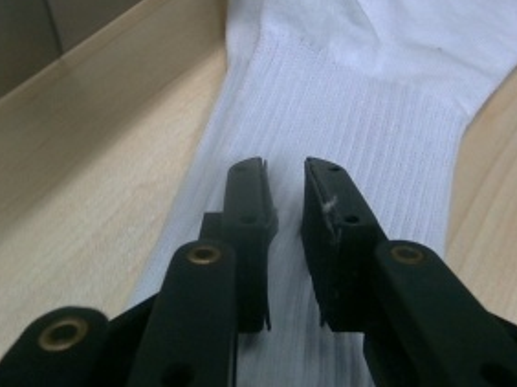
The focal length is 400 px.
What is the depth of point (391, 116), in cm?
13.2
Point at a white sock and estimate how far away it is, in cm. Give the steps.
Position in the image: (336, 98)
Edge pixels: (232, 57), (449, 183)
Size in pixels = √((449 − 232)² + (183 − 57)²) = 251 px
Actual size ≈ 8.0 cm
Depth = focal length × actual size / size in pixels = 400 × 8.0 / 251 = 12.7 cm
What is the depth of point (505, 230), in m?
0.132
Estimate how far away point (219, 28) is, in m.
0.142
